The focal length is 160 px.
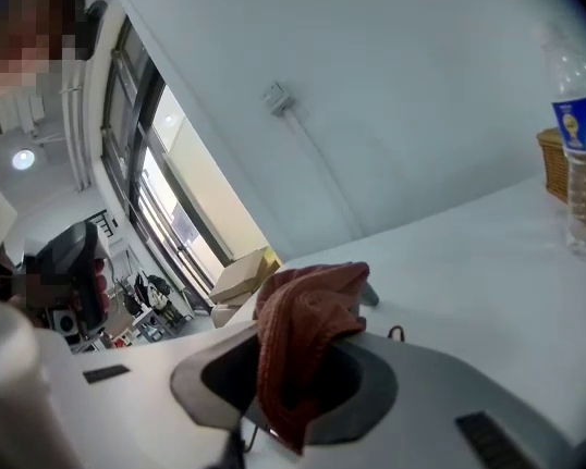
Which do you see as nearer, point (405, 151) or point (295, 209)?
point (405, 151)

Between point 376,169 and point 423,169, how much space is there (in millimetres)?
134

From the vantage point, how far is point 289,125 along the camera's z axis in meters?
0.482

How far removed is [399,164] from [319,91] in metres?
0.310

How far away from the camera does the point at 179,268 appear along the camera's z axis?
7.704ft

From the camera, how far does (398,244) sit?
32.7 cm

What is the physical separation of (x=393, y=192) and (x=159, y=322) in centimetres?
329.1

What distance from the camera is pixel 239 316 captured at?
1.473 ft

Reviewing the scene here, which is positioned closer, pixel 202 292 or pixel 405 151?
pixel 405 151

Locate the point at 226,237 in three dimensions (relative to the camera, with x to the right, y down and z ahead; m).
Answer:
(-0.612, 0.028, 1.432)

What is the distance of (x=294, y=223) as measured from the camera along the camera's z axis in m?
0.631

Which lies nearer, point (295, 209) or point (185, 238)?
point (295, 209)

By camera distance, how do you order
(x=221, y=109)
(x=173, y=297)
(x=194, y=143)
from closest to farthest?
(x=221, y=109) < (x=194, y=143) < (x=173, y=297)

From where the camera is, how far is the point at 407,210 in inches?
17.62

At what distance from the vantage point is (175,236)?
5.990 feet

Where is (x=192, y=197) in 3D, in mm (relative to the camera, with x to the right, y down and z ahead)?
(-952, -360, 1389)

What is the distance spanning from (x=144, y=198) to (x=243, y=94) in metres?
2.304

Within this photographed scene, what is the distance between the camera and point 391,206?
465 mm

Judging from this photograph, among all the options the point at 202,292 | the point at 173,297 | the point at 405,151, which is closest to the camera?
the point at 405,151

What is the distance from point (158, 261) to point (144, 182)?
6.305 ft

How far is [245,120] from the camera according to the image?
52.5 centimetres

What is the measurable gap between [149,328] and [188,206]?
2586 mm

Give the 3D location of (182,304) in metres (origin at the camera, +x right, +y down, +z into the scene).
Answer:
(-2.372, 1.499, 2.938)
